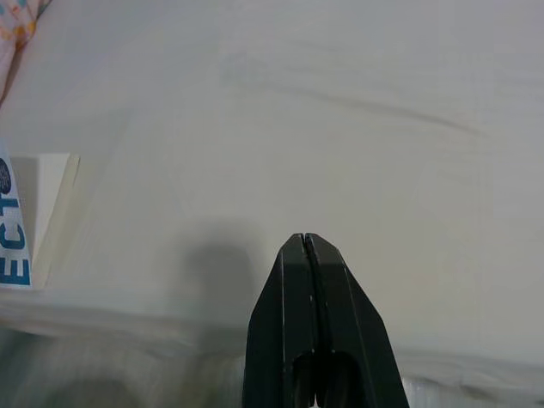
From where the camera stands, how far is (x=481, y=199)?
29.5 centimetres

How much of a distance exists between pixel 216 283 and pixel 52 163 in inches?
9.20

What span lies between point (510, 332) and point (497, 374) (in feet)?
0.103

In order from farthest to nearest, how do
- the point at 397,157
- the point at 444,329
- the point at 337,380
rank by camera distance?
the point at 397,157
the point at 444,329
the point at 337,380

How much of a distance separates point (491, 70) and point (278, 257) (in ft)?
1.194

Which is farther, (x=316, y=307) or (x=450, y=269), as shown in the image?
(x=450, y=269)

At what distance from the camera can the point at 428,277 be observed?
278 millimetres

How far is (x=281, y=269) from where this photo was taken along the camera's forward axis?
0.275 feet

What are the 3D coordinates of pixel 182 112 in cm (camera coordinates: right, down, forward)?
(-9.8, -10.0, 38.4)

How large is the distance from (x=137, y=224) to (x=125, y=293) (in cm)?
6.5

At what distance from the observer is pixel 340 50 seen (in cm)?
38.1

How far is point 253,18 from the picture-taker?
42.2 centimetres

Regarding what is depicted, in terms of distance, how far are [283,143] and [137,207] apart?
15.8cm

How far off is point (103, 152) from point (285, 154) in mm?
203

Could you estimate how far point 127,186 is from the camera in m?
0.361

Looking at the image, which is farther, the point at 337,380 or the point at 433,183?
the point at 433,183

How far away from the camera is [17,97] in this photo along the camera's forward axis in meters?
0.450

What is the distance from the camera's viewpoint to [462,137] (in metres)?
0.320

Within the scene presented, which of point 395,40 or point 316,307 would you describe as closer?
point 316,307

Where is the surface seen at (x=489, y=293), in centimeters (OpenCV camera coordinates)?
(16.7, 6.9, 26.8)

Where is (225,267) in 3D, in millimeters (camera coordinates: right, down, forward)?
(-41, 57, 313)

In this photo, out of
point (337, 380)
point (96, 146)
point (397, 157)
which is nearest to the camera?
point (337, 380)

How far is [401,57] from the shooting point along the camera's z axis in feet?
1.198
